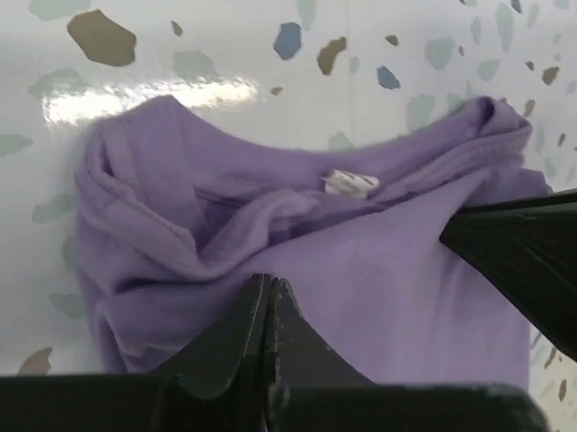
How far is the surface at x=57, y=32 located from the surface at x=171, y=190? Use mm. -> ~60mm
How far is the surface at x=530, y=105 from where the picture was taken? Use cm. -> Approximately 27.7cm.
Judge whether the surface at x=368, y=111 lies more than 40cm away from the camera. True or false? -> False.
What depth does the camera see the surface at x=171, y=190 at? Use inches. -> I'd estimate 6.2in.
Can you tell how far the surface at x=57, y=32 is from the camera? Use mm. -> Estimated at 139mm.
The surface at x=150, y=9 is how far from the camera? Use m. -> It's about 0.152m away.
